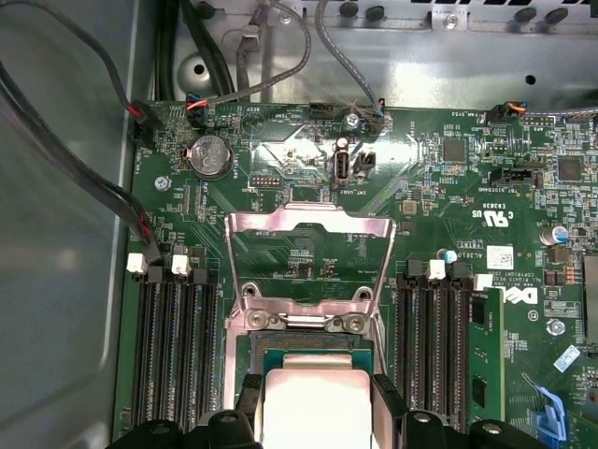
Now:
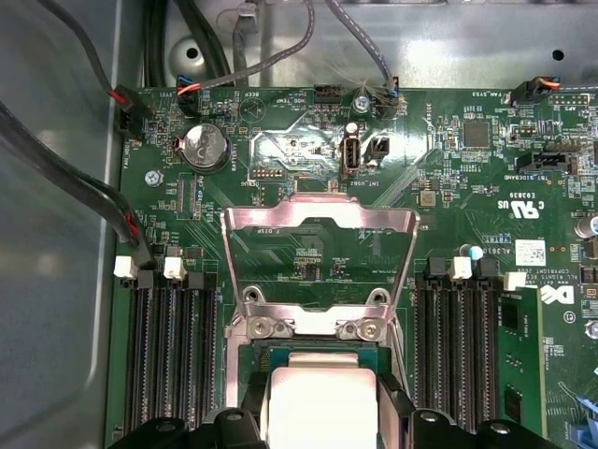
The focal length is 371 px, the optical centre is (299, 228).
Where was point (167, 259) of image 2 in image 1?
[175, 257]
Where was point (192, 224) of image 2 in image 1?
[196, 225]
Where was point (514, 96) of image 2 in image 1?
[488, 117]
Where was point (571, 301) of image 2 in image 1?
[535, 301]
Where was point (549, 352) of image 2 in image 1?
[515, 346]
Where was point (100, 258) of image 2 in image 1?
[113, 255]
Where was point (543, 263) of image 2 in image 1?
[511, 267]
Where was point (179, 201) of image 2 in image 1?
[186, 205]
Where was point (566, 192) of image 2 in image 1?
[533, 203]
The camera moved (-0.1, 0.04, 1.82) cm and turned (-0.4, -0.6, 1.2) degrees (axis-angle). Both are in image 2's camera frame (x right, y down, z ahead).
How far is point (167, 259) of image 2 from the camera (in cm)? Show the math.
Match in image 1: (175, 257)
Lens distortion: small
With the camera's turn undone = (175, 257) rotated by (0.4, 0.6, -1.2) degrees = (180, 257)
Disparity in x = 180 - 167 = 13 px
Pixels from centre = 180 - 299 = -119 px
Depth = (focal length * move right - pixels from centre * move ahead) / disparity = (371 * (-0.1) - (-119) * 1.82) / 13 = (-37.1 - (-216.58)) / 13 = 179.48 / 13 = 13.8 cm
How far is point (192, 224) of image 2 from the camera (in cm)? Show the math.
Match in image 1: (196, 225)
Lens distortion: small
With the camera's turn undone = (196, 225) rotated by (0.4, 0.6, -1.2) degrees = (200, 225)
Disparity in x = 200 - 192 = 8 px, too small to triangulate
Depth ≈ 16.6 cm
